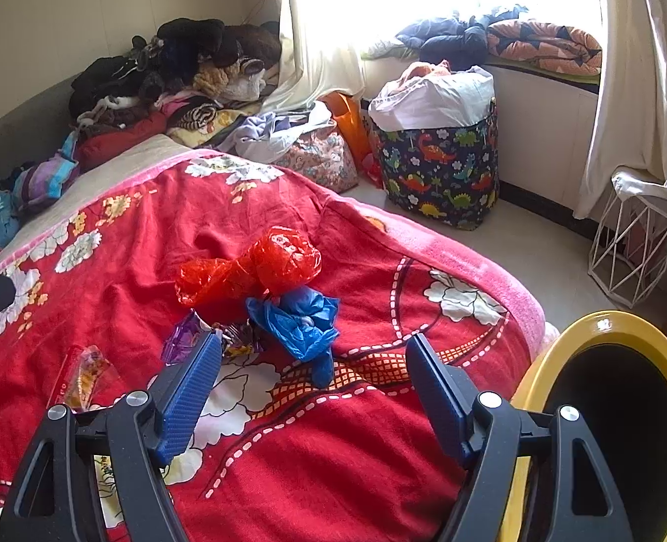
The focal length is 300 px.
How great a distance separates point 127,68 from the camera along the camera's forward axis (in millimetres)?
1100

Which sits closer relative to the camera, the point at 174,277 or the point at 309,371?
the point at 309,371

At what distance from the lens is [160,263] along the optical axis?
0.318m

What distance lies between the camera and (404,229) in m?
0.344

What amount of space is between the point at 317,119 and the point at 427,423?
1.386m

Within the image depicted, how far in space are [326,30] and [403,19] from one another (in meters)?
0.451

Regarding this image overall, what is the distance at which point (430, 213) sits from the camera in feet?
3.832

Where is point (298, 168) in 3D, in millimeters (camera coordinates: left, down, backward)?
(153, -452, -1283)

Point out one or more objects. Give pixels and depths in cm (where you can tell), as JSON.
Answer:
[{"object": "crumpled blue plastic bag", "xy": [301, 321], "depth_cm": 21.6}, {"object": "yellow-rimmed bin", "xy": [612, 331]}]

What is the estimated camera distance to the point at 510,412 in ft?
0.223

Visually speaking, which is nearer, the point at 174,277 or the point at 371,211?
the point at 174,277

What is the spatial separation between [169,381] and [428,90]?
3.478 feet

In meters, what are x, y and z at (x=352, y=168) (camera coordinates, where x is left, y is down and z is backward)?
(-0.101, -0.521, -1.481)

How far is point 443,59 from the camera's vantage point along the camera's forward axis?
1.014m

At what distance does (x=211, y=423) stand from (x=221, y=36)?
5.530ft

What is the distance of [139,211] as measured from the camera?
43.1cm

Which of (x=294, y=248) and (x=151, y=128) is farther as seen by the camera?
(x=151, y=128)

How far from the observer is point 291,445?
0.167 meters
